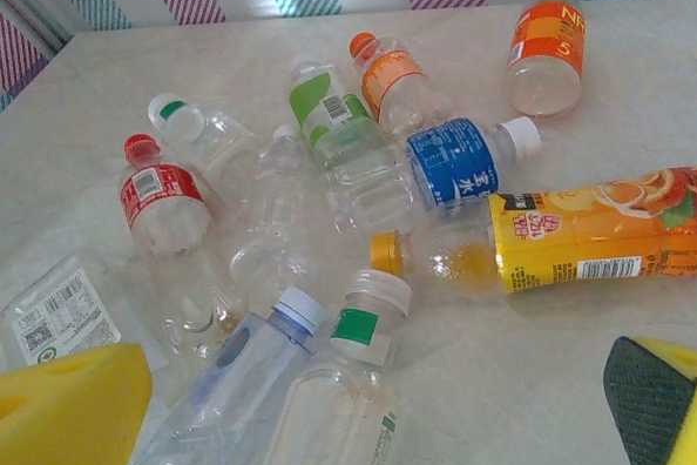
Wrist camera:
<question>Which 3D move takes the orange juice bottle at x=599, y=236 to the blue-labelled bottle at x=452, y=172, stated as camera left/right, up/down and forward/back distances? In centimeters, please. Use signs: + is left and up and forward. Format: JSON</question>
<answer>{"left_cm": 7.3, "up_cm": 3.8, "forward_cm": 5.3}</answer>
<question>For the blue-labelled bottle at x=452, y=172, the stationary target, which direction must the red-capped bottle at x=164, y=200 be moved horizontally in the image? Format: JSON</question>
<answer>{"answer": "right"}</answer>
